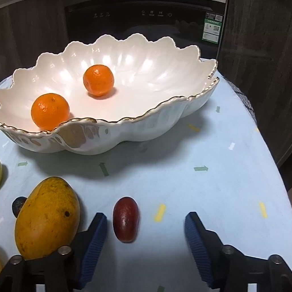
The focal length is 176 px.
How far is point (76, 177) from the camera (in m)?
0.153
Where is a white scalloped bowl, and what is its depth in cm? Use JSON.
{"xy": [98, 145], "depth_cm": 11.9}
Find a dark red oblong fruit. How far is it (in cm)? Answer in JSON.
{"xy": [125, 223], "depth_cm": 11.6}
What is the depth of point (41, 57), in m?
0.211
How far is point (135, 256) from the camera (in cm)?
11.3
